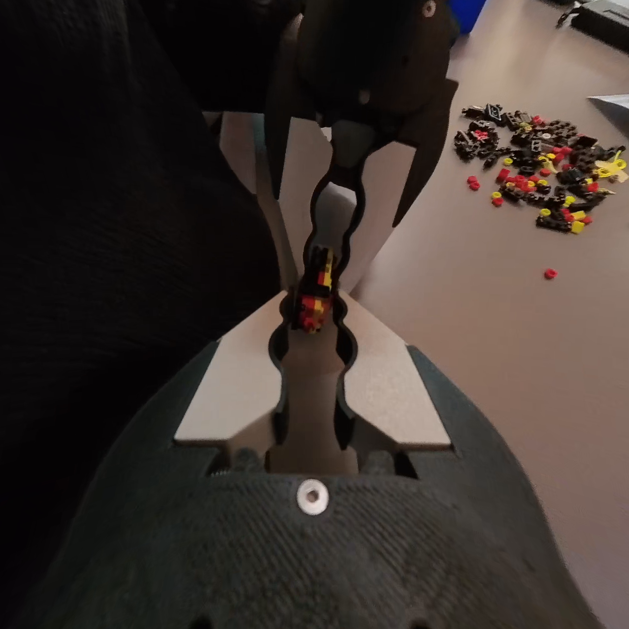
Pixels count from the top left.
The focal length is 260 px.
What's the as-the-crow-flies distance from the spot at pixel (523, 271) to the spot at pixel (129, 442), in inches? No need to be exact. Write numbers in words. eleven inches
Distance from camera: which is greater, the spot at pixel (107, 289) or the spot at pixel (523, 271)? the spot at pixel (523, 271)
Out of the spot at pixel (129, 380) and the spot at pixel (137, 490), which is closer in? the spot at pixel (137, 490)
